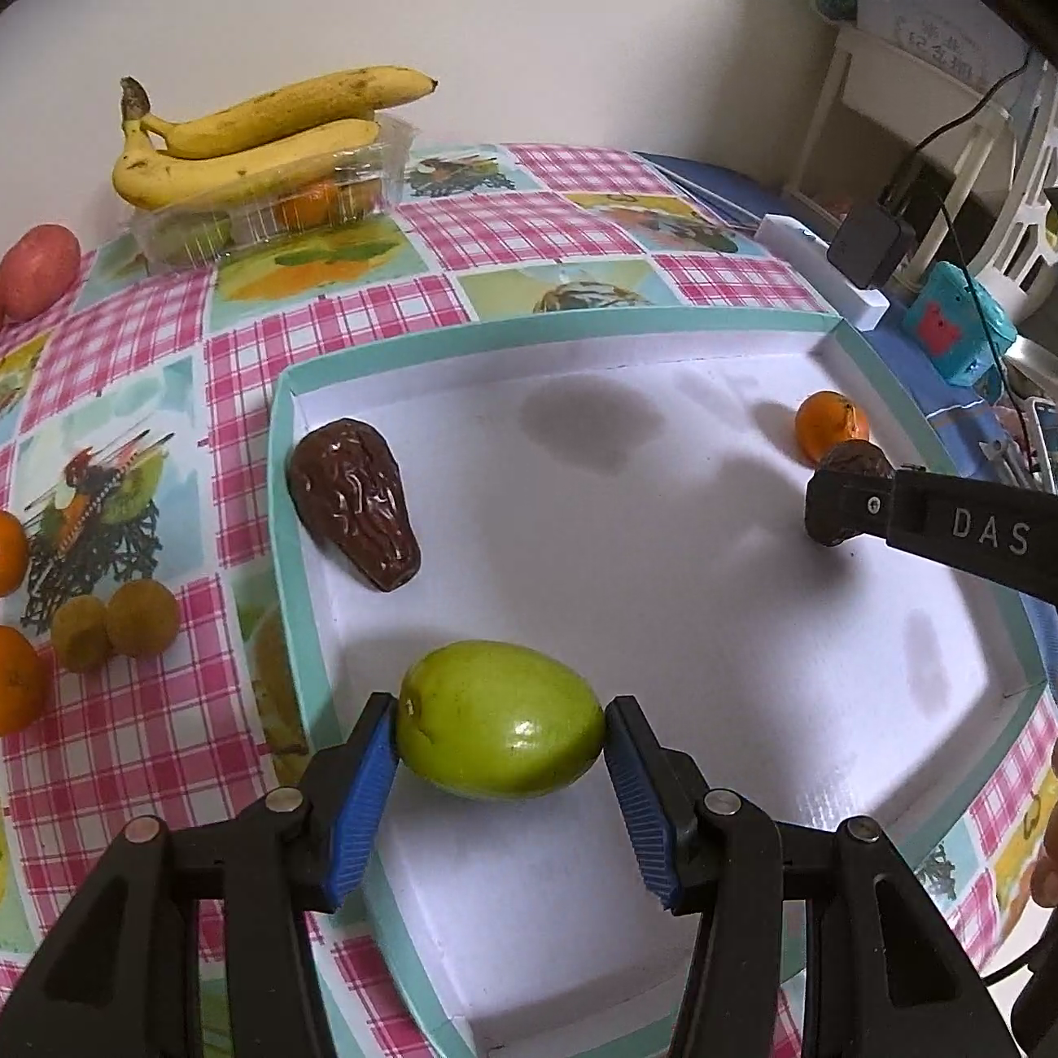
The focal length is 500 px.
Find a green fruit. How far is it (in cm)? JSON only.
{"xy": [490, 718], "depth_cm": 9.8}
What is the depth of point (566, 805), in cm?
13.1
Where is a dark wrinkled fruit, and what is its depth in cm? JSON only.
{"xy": [346, 487], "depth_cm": 13.8}
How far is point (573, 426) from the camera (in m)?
0.188
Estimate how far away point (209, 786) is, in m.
0.126
